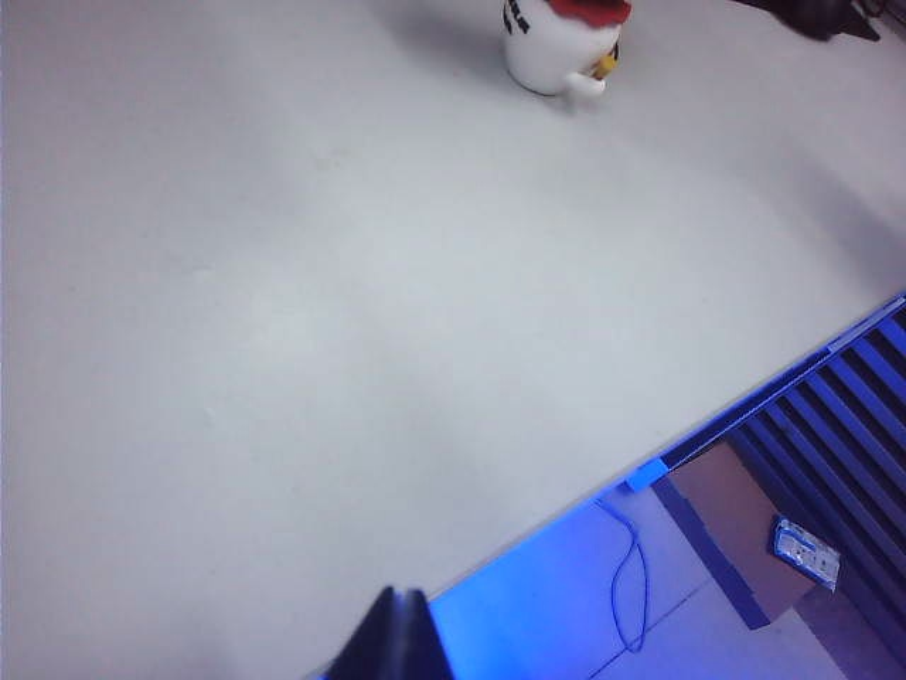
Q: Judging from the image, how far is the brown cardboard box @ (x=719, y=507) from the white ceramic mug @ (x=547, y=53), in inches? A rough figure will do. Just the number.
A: 40
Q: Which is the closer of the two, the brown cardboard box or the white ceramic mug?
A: white ceramic mug
